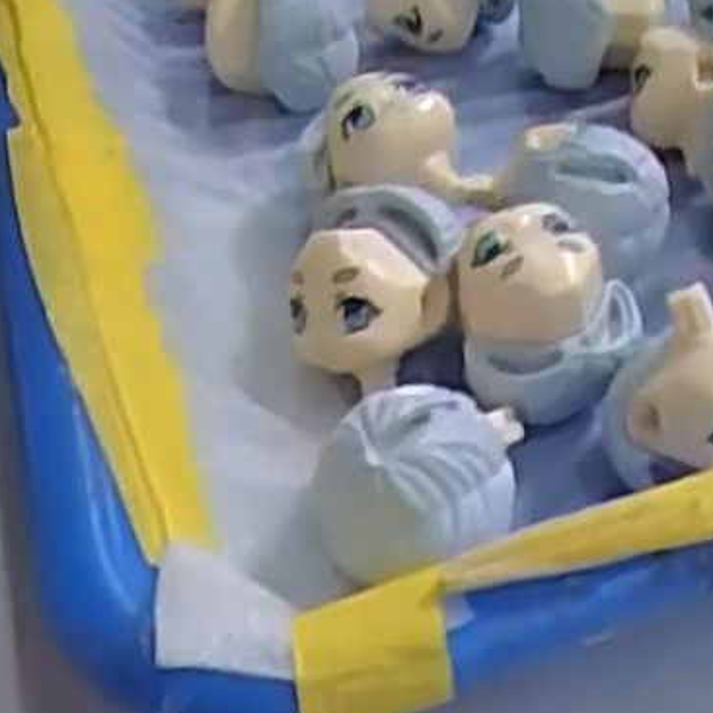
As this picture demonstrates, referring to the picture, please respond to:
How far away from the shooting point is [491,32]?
0.247 meters

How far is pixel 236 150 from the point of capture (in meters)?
0.235

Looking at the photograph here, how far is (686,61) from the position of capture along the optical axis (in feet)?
0.689

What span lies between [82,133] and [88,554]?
7.5 centimetres

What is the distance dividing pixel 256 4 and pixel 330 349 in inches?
2.98

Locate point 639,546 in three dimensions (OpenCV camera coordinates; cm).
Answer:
(2.9, 2.0, 14.2)

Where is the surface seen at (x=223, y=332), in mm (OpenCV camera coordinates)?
(-19, -3, 198)

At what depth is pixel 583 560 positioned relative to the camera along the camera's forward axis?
0.143 metres

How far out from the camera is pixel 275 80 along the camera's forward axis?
234mm

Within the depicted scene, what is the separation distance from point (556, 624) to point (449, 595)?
1.2 centimetres

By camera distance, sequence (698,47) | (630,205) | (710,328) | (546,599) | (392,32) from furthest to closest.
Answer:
(392,32), (698,47), (630,205), (710,328), (546,599)

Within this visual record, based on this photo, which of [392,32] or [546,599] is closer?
[546,599]

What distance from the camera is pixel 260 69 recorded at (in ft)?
0.767

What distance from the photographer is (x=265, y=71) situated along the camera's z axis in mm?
233

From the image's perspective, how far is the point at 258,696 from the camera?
14.0 centimetres

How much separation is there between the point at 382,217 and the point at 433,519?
50mm

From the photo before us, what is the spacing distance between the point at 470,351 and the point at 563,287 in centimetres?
1.7

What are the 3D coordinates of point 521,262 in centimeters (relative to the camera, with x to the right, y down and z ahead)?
(2.1, -1.2, 17.8)

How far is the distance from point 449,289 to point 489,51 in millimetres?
72

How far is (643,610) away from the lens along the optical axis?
147mm

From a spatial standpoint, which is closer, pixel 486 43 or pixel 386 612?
pixel 386 612

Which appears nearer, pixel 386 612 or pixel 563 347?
pixel 386 612

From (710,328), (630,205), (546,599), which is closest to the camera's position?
(546,599)
